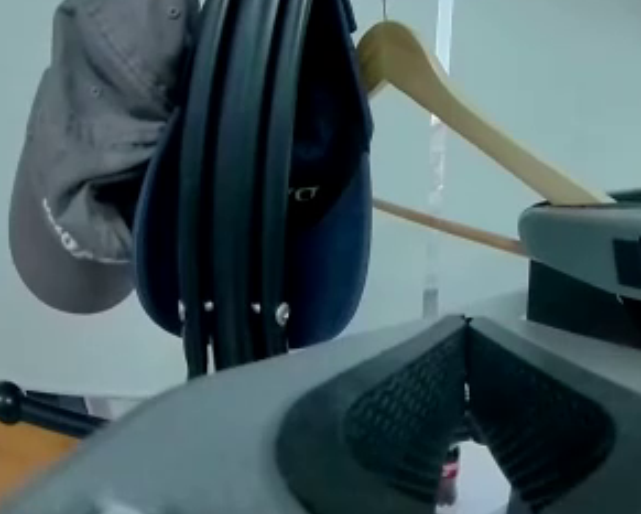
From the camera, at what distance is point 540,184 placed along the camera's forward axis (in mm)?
139

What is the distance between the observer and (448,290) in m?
0.77

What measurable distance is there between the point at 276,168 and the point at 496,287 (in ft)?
2.62

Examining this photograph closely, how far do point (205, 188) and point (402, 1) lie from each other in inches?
27.20

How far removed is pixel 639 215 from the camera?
0.08m

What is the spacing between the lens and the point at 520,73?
688 millimetres

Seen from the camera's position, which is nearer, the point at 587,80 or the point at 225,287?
the point at 225,287

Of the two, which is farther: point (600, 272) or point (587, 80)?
point (587, 80)

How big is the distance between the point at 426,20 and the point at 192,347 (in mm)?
759

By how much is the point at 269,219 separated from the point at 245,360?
3.09 inches

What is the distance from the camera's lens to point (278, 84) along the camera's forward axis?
162 mm

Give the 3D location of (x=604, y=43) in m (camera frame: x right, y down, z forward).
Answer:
(1.009, -0.773, 0.740)

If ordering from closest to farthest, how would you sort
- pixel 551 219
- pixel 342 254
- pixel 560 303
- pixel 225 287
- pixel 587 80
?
pixel 551 219 < pixel 225 287 < pixel 342 254 < pixel 560 303 < pixel 587 80

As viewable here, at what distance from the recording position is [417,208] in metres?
0.70

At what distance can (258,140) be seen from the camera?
17.0 cm

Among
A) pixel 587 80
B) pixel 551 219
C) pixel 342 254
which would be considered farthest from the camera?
pixel 587 80

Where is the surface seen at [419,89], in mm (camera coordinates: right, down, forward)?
(58, -106, 189)

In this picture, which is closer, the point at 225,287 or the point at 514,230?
the point at 225,287

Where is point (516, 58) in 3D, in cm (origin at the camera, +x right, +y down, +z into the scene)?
(49.8, -52.9, 67.5)

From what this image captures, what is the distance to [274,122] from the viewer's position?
0.17m

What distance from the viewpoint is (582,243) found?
0.10 meters

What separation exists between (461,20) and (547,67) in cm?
34.5

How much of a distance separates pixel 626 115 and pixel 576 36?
1.457ft
